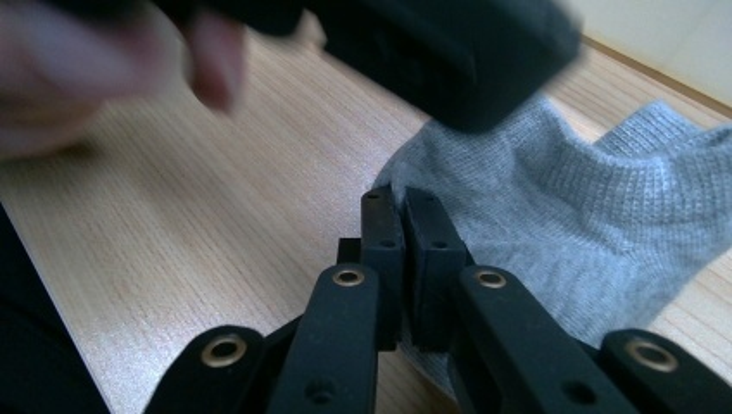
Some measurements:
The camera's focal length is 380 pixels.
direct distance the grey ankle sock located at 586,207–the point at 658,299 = 28 mm
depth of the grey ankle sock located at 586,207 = 103 mm
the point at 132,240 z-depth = 121 mm
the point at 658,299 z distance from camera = 95 mm
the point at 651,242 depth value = 99 mm
